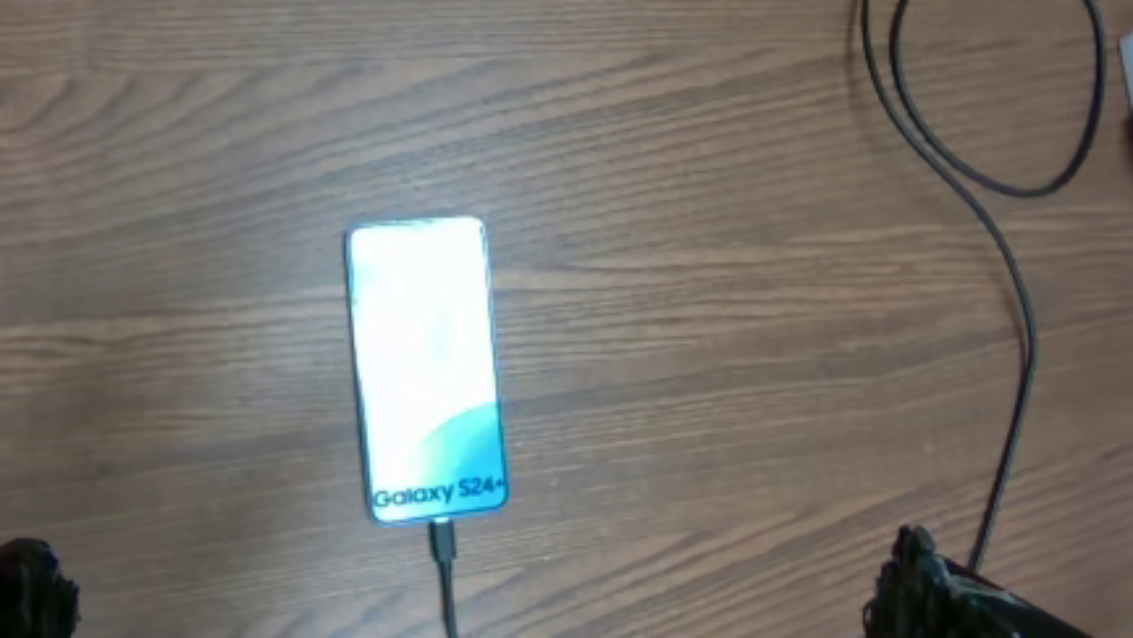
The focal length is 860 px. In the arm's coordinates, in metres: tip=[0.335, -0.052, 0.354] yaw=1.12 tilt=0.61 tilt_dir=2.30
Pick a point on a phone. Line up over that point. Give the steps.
Phone: at (418, 269)
Where the gripper would land: (300, 418)
Offset right in the picture ≈ 0.058 m
Offset up in the picture ≈ 0.079 m
Picture right, in the arm's axes = (cos(yaw), sin(yaw)) = (cos(1.12), sin(1.12)) = (0.436, 0.900)
Picture up, in the arm's axes = (-sin(yaw), cos(yaw)) = (-0.900, 0.436)
Move = offset right * picture right + offset up * picture up = 0.058 * (0.436, 0.900) + 0.079 * (-0.900, 0.436) = (-0.046, 0.087) m
Goal = tip + move = (0.335, -0.052) + (-0.046, 0.087) = (0.289, 0.035) m
Length of the move = sqrt((-0.046)^2 + 0.087^2) = 0.098 m
Lined up before moving (within 0.02 m)? 0.098 >= 0.02, so no
